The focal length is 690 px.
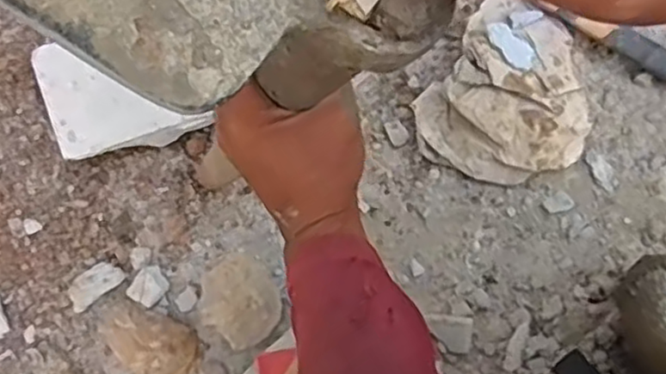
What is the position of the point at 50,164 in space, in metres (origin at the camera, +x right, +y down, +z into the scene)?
(-0.325, -0.028, 0.793)

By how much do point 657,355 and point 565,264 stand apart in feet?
0.434

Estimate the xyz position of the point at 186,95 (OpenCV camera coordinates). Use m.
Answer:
(-0.054, -0.034, 0.252)

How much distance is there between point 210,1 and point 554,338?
0.594 m

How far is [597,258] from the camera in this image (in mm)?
769

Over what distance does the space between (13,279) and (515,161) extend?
0.575 meters

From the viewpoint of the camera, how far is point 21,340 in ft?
2.546

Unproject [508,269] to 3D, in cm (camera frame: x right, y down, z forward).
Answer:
(19.4, 8.8, 77.4)

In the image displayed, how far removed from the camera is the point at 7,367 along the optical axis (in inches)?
30.28

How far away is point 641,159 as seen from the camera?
2.605 ft

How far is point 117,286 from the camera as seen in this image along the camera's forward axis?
77.9 cm

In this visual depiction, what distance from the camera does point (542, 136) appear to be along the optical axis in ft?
2.494

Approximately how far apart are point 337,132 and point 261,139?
46 mm

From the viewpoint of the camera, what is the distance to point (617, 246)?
0.771 meters

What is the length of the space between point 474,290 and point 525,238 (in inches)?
3.22

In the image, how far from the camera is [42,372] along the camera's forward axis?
2.537ft

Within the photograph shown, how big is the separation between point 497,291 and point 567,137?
0.189 m

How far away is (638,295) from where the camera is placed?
0.688 meters
